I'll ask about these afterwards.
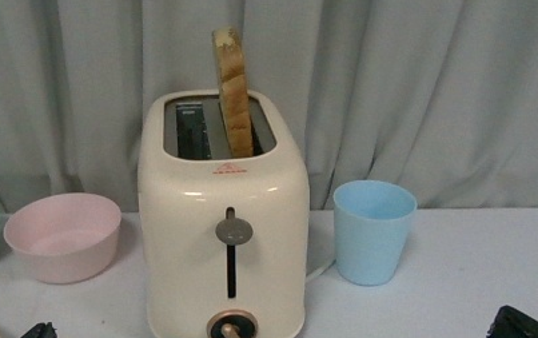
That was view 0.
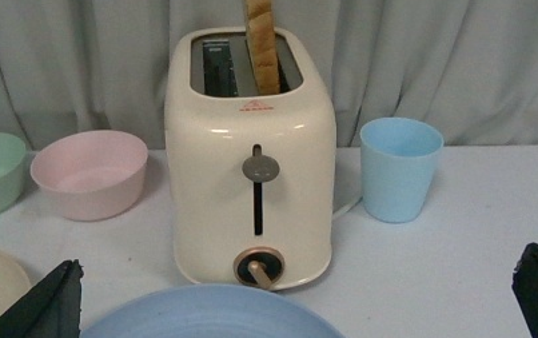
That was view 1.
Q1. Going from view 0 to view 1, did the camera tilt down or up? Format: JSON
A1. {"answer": "down"}

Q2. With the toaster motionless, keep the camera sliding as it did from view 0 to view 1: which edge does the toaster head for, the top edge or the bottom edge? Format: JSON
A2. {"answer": "the top edge"}

